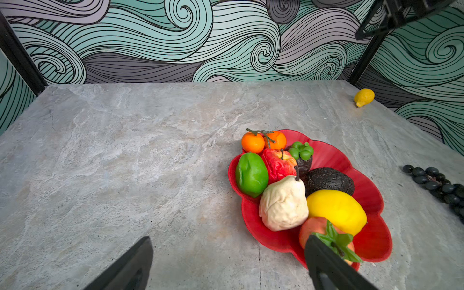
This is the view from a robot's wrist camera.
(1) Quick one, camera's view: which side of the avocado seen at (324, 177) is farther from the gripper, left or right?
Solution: right
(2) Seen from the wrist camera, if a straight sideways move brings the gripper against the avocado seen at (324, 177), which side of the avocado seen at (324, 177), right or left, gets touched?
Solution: left
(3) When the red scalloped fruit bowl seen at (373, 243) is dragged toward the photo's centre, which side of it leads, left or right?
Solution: left
